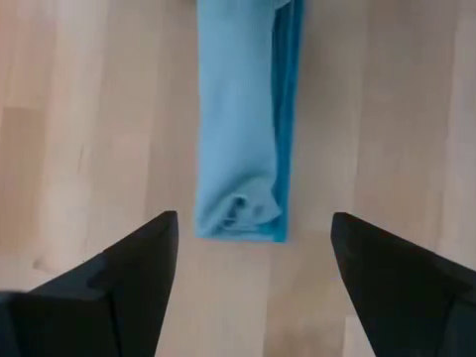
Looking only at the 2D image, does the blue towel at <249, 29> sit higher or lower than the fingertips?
In the 2D image, the blue towel at <249, 29> appears higher than the fingertips.
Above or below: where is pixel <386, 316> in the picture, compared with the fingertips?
In the picture, pixel <386, 316> is below the fingertips.
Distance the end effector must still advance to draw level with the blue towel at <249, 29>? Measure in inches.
4.4 inches ahead.
